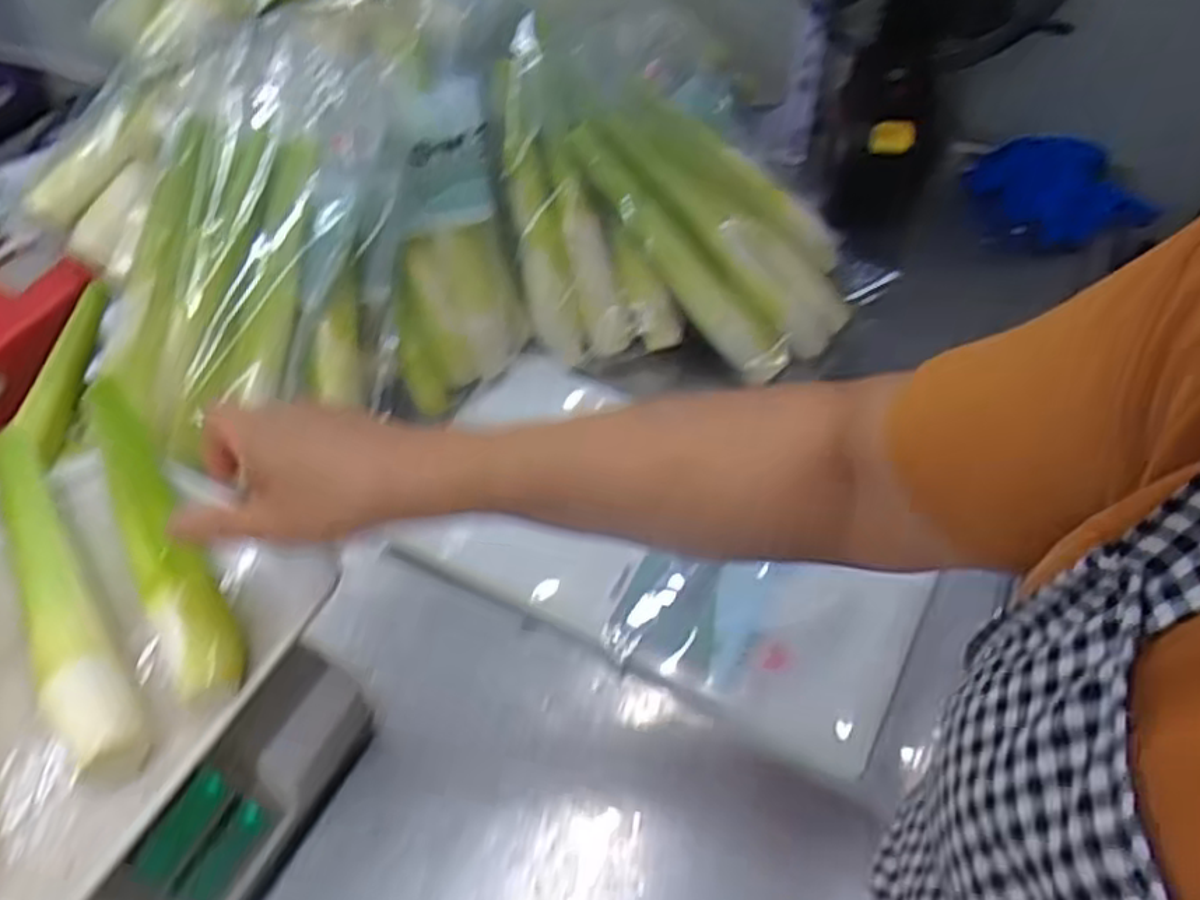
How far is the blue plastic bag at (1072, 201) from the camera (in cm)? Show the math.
Edge pixels: (970, 208), (1157, 210)
True size ≈ 17.7 cm
Size in pixels = √((1157 − 970)² + (210 − 208)²) = 187 px
Focal length ≈ 910 px
Depth = focal length × true size / size in pixels = 910 × 17.7 / 187 = 86.1 cm
